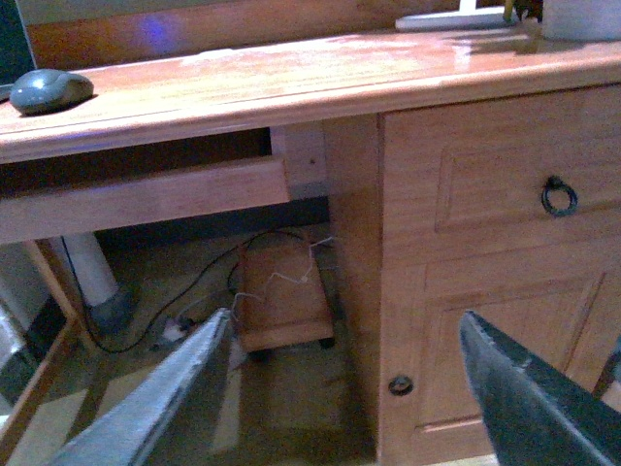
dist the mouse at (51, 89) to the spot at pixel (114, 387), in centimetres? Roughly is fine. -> 85
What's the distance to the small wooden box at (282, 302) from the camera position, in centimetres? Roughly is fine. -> 108
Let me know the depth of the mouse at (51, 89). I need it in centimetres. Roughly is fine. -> 39
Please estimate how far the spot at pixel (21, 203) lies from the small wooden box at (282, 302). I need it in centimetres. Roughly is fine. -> 77
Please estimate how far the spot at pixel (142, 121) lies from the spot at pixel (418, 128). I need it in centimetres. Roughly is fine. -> 26
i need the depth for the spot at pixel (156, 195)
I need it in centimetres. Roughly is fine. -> 38
